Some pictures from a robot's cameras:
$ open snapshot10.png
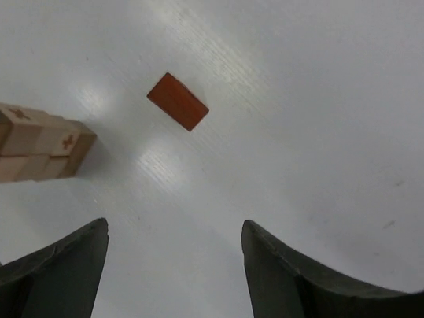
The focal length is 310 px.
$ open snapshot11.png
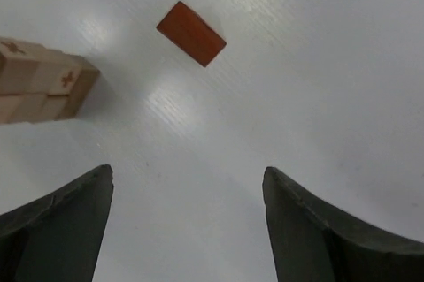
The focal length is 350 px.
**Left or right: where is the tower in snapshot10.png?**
Left

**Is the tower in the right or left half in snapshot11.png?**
Left

